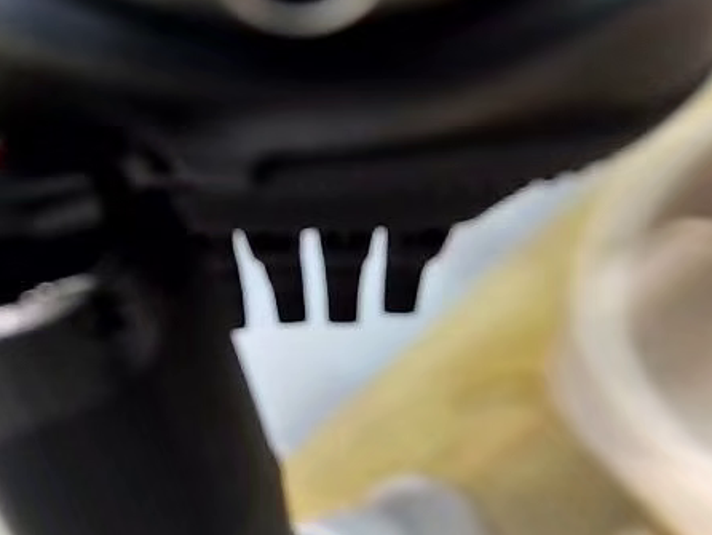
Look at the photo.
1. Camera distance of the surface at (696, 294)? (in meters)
0.185 meters
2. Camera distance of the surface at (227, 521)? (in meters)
0.060 meters
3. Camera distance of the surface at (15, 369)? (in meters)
0.046 meters
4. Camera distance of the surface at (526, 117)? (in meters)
0.055 meters
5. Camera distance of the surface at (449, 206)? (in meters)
0.069 meters
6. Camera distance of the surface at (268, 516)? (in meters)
0.068 meters
